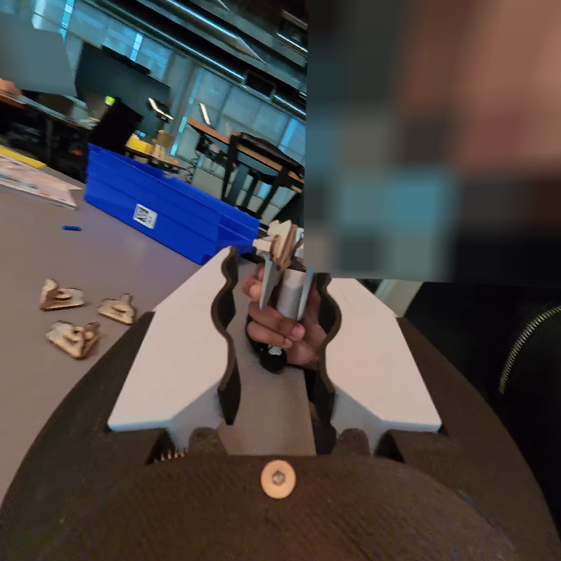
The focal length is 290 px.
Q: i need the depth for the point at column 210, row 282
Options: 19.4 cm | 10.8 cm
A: 10.8 cm
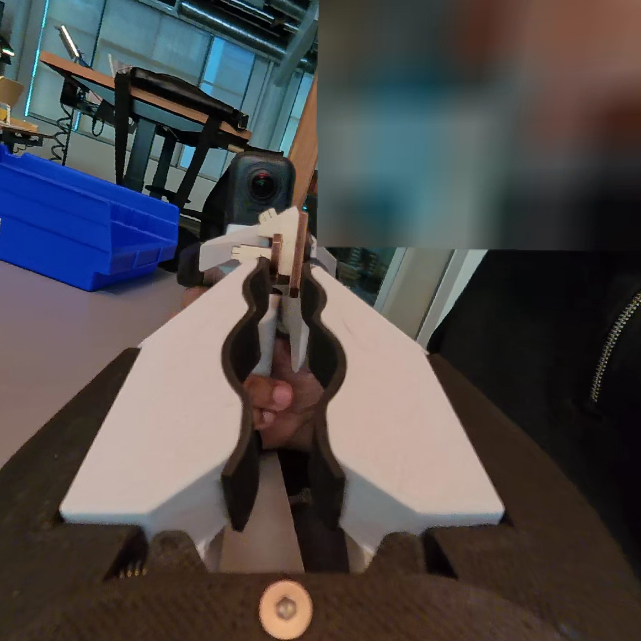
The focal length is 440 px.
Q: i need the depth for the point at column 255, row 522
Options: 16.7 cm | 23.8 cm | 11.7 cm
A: 23.8 cm
